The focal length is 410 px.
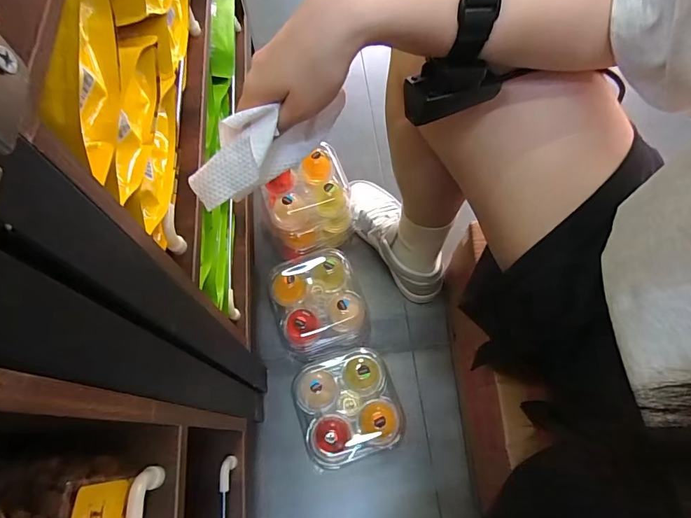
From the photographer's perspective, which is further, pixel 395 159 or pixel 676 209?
pixel 395 159

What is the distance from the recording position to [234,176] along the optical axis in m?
0.332

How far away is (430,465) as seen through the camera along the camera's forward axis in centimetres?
60.7

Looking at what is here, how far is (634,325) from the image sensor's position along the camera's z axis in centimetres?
29.2

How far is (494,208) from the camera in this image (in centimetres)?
39.6

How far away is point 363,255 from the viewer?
728 mm

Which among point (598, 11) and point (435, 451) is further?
point (435, 451)

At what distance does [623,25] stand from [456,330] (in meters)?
0.449

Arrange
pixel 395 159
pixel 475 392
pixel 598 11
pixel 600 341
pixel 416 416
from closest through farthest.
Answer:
pixel 598 11 → pixel 600 341 → pixel 395 159 → pixel 475 392 → pixel 416 416

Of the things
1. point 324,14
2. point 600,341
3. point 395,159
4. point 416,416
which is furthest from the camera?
point 416,416

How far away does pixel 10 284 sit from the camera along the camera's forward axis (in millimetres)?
525

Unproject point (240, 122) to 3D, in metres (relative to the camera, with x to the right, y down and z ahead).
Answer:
(-0.079, -0.103, 0.307)

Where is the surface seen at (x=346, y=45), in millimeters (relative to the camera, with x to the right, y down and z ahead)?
(0, -134, 258)

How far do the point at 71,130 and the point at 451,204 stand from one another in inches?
15.97

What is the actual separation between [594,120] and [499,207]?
101 mm

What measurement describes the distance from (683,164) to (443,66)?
0.526ft

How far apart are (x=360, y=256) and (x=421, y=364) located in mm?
206

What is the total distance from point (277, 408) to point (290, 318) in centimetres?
15.4

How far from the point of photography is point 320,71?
266mm

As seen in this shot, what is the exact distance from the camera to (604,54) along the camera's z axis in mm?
301

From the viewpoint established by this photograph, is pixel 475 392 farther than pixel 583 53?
Yes

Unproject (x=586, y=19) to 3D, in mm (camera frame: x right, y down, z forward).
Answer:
(160, -159, 278)

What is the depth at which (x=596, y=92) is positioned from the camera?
0.342 m
